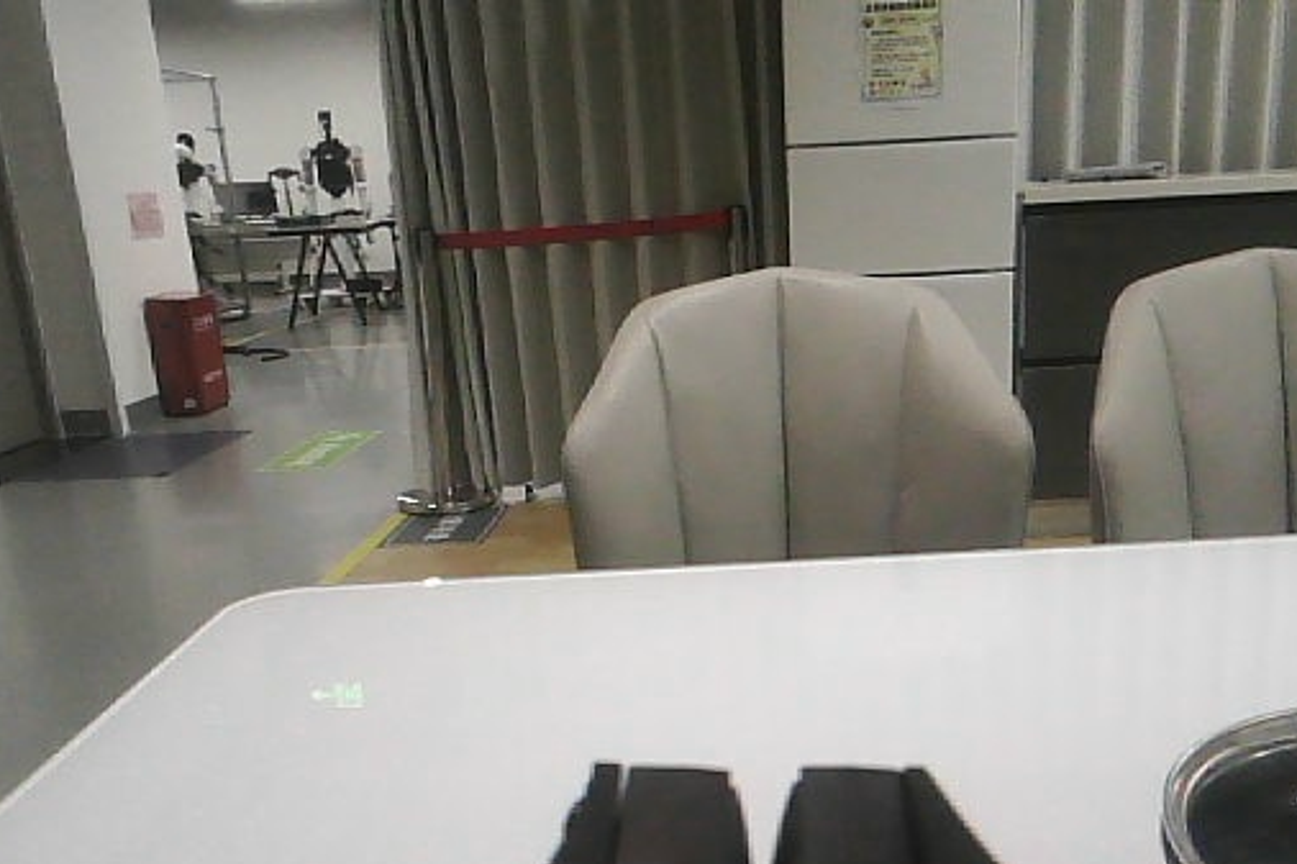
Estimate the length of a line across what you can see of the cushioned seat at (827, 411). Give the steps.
Physical span ≈ 42.0 cm
Endpoints: (572, 424), (1015, 403)
Span in pixels = √((1015 - 572)² + (424 - 403)²) = 443 px
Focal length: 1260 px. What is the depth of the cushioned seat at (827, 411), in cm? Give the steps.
Distance = focal length · physical span / span in pixels = 1260 · 42.0 / 443 = 119.5 cm
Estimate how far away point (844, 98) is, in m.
2.643
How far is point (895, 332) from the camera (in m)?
1.259
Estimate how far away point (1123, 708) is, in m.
0.651
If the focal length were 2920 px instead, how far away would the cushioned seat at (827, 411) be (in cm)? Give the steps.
Distance = focal length · physical span / span in pixels = 2920 · 42.0 / 443 = 276.8 cm
